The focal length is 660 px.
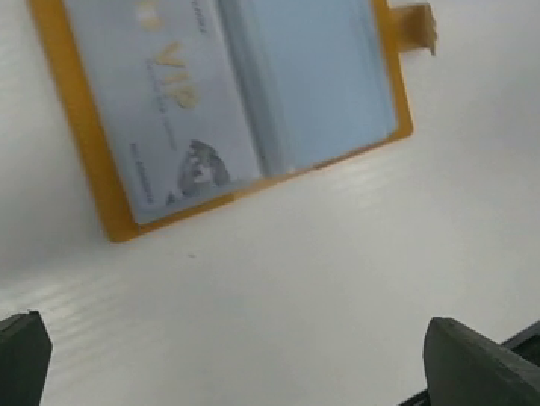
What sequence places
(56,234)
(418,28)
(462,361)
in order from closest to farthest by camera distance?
(462,361), (56,234), (418,28)

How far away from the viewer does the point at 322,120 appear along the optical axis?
0.299 meters

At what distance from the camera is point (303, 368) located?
0.317m

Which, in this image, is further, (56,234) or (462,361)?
(56,234)

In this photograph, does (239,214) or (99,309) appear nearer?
(99,309)

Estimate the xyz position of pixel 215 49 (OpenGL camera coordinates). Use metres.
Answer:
(-0.023, 0.064, -0.279)

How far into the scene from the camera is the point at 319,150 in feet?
0.981

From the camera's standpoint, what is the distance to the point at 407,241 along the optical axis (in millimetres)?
339

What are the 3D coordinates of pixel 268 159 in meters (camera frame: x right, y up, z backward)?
(-0.001, 0.018, -0.291)

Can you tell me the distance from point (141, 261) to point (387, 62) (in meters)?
0.148

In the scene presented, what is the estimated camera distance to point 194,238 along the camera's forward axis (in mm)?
288

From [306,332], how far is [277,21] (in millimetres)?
143

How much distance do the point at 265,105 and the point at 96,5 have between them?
0.079 metres

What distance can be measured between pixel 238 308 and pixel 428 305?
0.364 ft

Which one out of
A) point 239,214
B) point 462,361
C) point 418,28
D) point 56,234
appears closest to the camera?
point 462,361

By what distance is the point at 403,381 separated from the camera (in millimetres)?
345

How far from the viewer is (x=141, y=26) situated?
0.265 meters

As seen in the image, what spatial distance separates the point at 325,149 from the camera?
300mm

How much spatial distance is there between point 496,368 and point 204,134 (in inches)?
7.60

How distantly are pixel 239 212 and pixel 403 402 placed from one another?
14.2cm

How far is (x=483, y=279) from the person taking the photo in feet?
1.196

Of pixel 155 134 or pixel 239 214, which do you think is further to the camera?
pixel 239 214

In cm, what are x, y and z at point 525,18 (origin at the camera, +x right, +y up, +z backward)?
(13.7, 9.8, -36.3)
